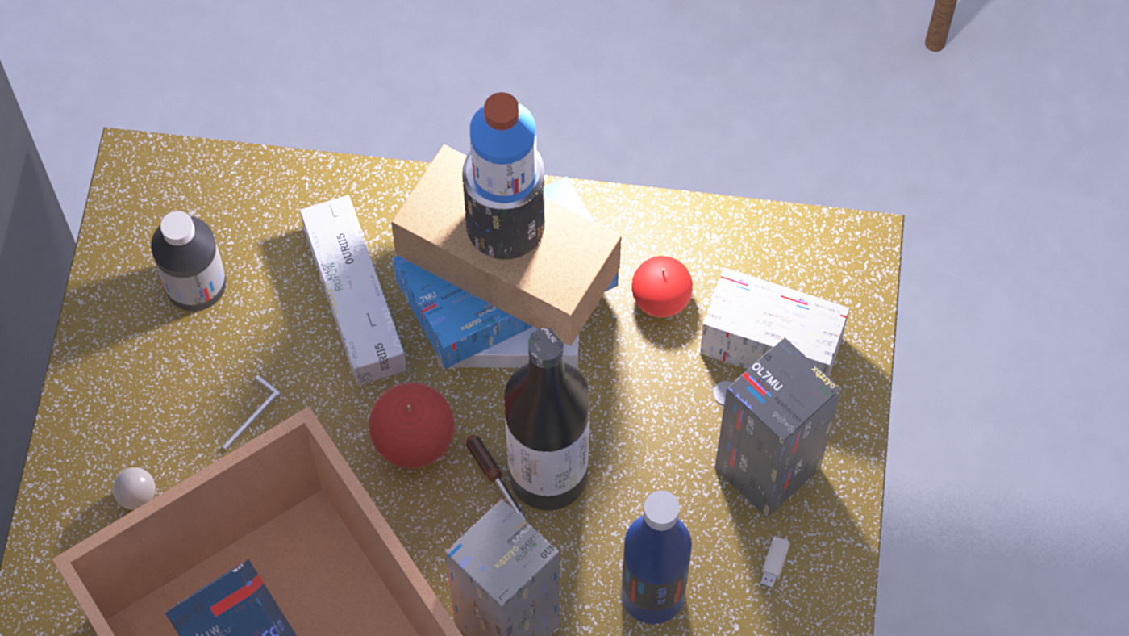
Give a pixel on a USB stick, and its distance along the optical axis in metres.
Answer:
(774,561), 2.256 metres

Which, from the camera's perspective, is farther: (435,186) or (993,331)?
(993,331)

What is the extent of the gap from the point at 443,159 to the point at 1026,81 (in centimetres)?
121.3

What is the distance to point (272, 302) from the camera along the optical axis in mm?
2380

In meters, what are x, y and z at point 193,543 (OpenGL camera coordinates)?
(-0.342, -0.208, -2.214)

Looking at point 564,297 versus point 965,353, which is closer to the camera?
point 564,297

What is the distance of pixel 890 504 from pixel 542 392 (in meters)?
0.998

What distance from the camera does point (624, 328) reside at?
236.8 cm

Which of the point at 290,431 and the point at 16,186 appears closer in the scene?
the point at 290,431

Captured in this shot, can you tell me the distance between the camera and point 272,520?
228.1 centimetres

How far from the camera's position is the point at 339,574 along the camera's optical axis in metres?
2.258

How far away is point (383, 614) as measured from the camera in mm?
2241

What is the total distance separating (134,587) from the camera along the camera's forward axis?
2217 millimetres

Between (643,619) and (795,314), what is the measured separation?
32.6cm

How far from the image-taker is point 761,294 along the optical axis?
2.306 m

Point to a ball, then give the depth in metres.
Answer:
[133, 487], 2.256 metres

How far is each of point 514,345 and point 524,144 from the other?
320mm

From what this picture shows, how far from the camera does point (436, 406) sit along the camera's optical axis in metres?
2.259

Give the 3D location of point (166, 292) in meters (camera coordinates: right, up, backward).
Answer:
(-0.392, 0.025, -2.368)
